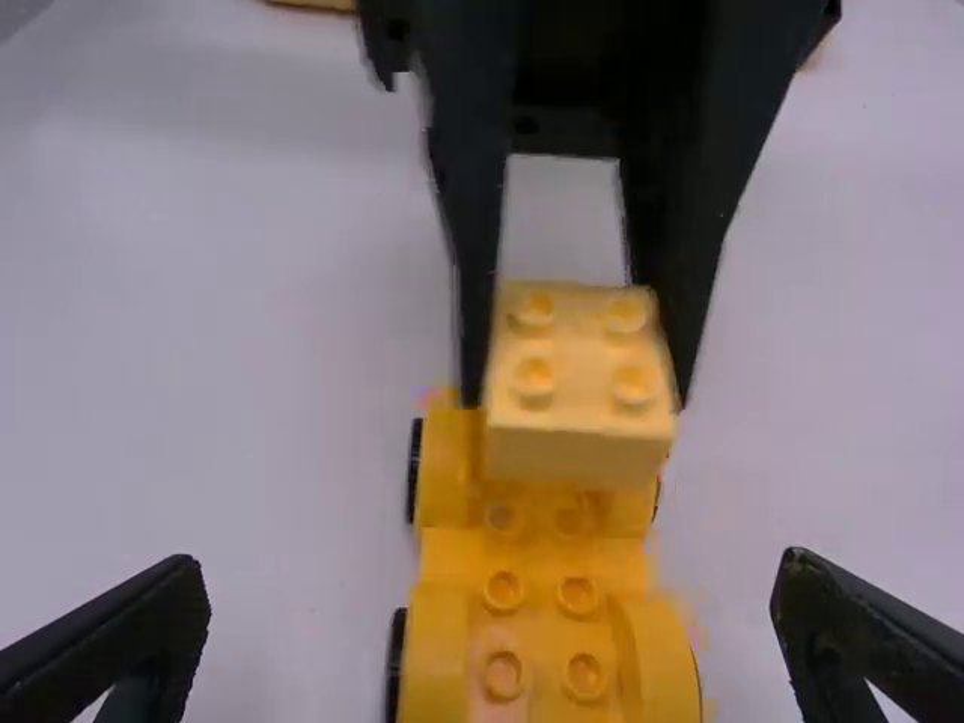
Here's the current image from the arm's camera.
The block at (580, 390) is roughly 3.4 centimeters across.
